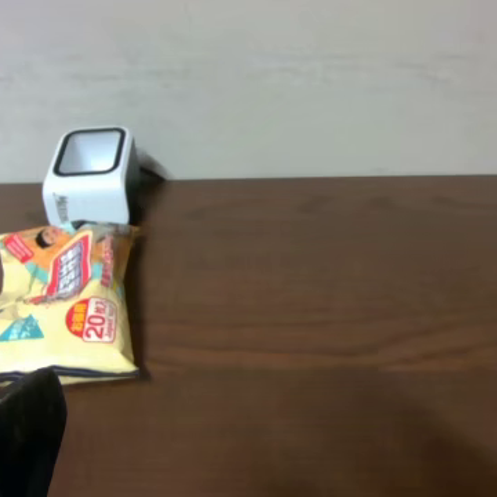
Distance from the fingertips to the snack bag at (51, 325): 25.8 cm.
